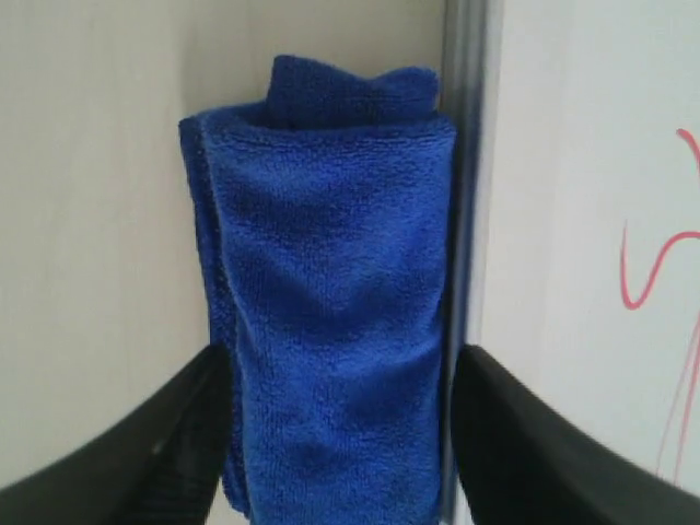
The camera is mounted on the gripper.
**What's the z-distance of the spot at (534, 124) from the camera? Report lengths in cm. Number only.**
17.9

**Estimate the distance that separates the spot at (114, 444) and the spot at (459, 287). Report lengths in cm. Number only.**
12.5

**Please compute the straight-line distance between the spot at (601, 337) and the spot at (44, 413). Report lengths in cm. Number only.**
19.7

